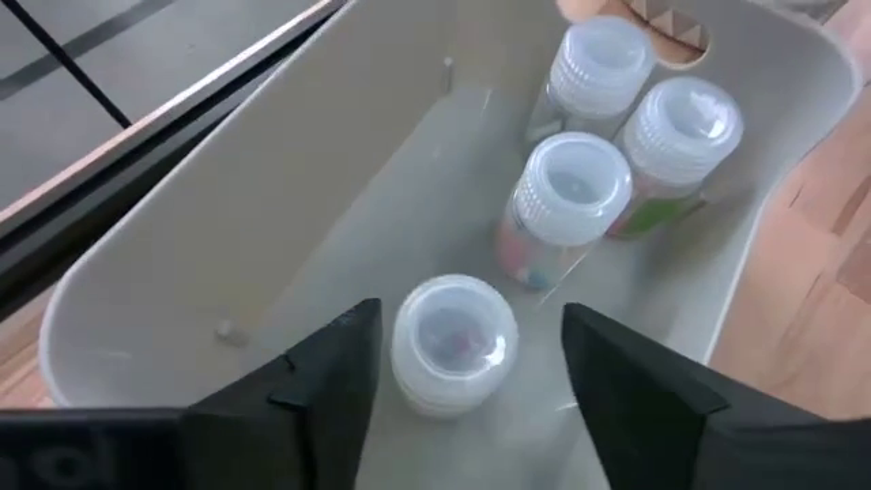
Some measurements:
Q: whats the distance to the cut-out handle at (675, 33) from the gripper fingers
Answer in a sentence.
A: The gap between the jaw tips and the cut-out handle at (675, 33) is about 22.2 centimeters.
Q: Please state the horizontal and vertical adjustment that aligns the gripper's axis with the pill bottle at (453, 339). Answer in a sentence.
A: In the wrist camera view, aligning the jaws with the pill bottle at (453, 339) takes a move of 0.6 centimeters left and 1.0 centimeters down.
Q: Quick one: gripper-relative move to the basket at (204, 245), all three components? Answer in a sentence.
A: In the tool frame, the basket at (204, 245) is offset from the fingertips by 7.9 centimeters left, 1.2 centimeters up and 2.5 centimeters forward.
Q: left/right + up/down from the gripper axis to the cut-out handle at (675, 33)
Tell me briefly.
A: Move 11.8 centimeters right and 8.5 centimeters up.
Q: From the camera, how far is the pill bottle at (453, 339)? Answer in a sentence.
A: Looking through the camera, the pill bottle at (453, 339) is about 12.2 centimeters away.
